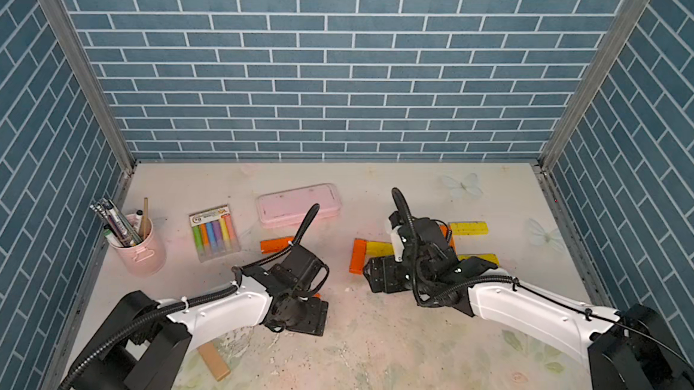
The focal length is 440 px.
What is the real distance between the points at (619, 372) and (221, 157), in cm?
105.7
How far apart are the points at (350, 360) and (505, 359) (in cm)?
31.7
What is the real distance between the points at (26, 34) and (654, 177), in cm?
126.2
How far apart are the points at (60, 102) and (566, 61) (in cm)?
115.4
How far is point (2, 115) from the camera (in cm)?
78.4
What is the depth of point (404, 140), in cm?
121.7
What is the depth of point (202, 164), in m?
1.26
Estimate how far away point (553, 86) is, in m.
1.09
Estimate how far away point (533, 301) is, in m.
0.55
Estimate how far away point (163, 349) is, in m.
0.46
